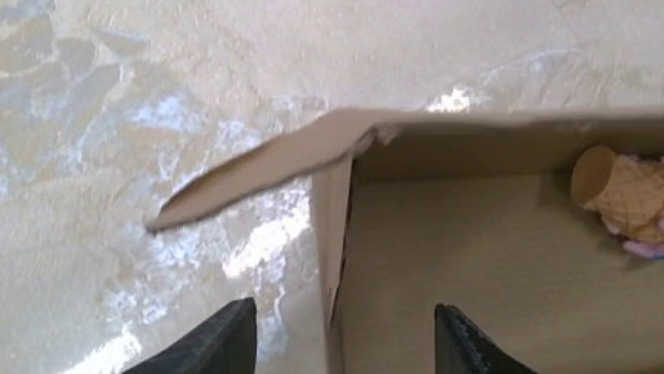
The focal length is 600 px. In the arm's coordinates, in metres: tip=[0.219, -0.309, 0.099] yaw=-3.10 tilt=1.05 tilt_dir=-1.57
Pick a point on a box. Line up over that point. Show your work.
Box: at (440, 207)
Where the gripper would land: (335, 328)
Error right in the image: about 0.042 m
Error up in the image: about 0.050 m
Image right, in the arm's axes = (cos(yaw), sin(yaw)) = (cos(-3.10), sin(-3.10)) = (-0.999, -0.042)
Image up, in the arm's axes = (-sin(yaw), cos(yaw)) = (0.042, -0.999)
Move = error right * image right + error up * image up = 0.042 * (-0.999, -0.042) + 0.050 * (0.042, -0.999) = (-0.040, -0.052) m
Goal = tip + move = (0.219, -0.309) + (-0.040, -0.052) = (0.179, -0.361) m
Length of the move = sqrt((-0.040)^2 + (-0.052)^2) = 0.066 m
Lined up to begin with (within 0.02 m)? 0.066 >= 0.02, so no
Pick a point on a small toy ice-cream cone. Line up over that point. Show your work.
Small toy ice-cream cone: at (635, 194)
Where the gripper would land: (335, 328)
Error right in the image: about 0.111 m
Error up in the image: about 0.048 m
Image right, in the arm's axes = (cos(yaw), sin(yaw)) = (cos(-3.10), sin(-3.10)) = (-0.999, -0.042)
Image up, in the arm's axes = (-sin(yaw), cos(yaw)) = (0.042, -0.999)
Move = error right * image right + error up * image up = 0.111 * (-0.999, -0.042) + 0.048 * (0.042, -0.999) = (-0.109, -0.053) m
Goal = tip + move = (0.219, -0.309) + (-0.109, -0.053) = (0.110, -0.362) m
Length of the move = sqrt((-0.109)^2 + (-0.053)^2) = 0.121 m
Lined up to begin with (within 0.02 m)? 0.121 >= 0.02, so no
